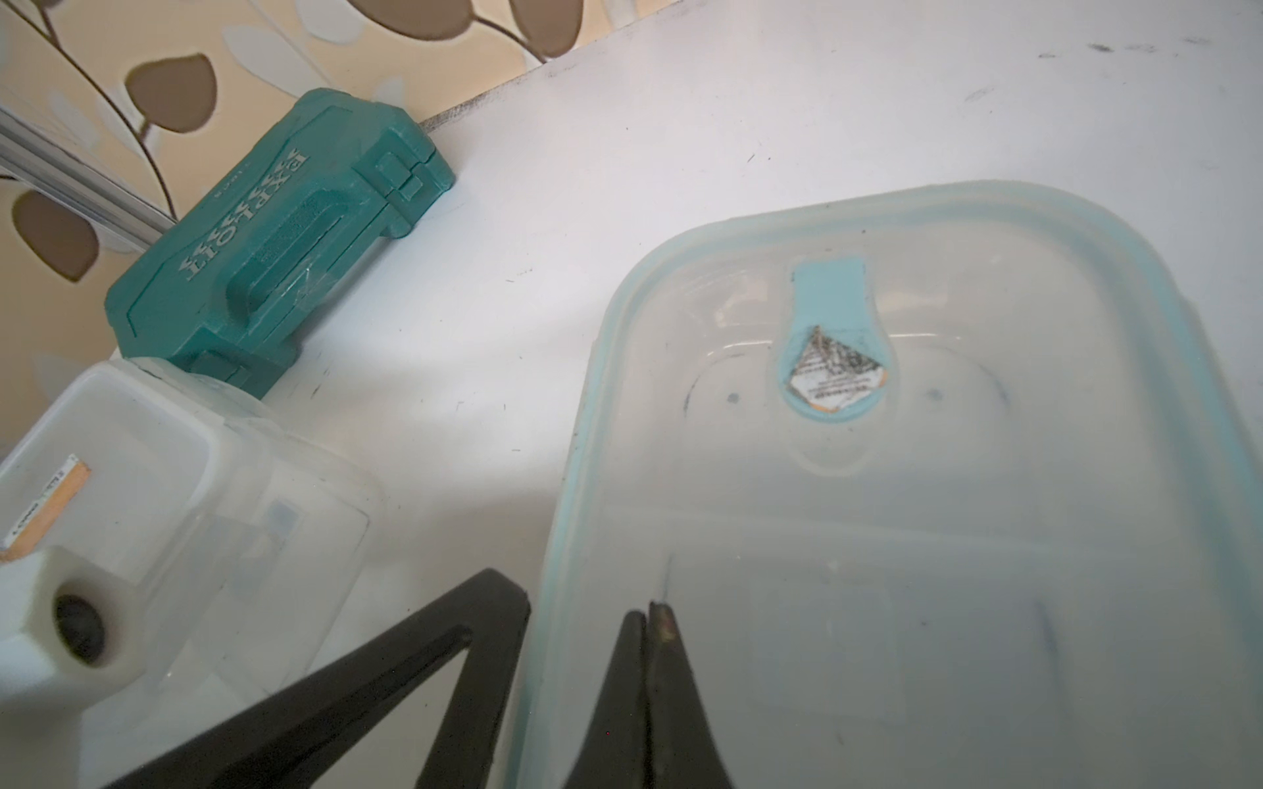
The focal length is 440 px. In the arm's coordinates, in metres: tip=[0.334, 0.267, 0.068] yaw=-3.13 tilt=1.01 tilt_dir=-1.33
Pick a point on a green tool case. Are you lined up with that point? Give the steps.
Green tool case: pixel (344, 173)
Where the gripper would land, going straight down: (706, 645)
Error right in the image ≈ -0.231 m
Error up in the image ≈ 0.268 m
Image right, in the arm's axes = (cos(yaw), sin(yaw)) = (cos(-3.13), sin(-3.13)) = (-1.000, -0.012)
Image up, in the arm's axes = (-sin(yaw), cos(yaw)) = (0.012, -1.000)
Move = error right × image right + error up × image up = -0.231 × (-1.000, -0.012) + 0.268 × (0.012, -1.000) = (0.234, -0.265) m
New position = tip + move = (0.334, 0.267) + (0.234, -0.265) = (0.568, 0.002) m
Distance to move = √(0.234² + (-0.265)²) = 0.354 m
Lined up (within 0.02 m)? 0.354 ≥ 0.02, so no
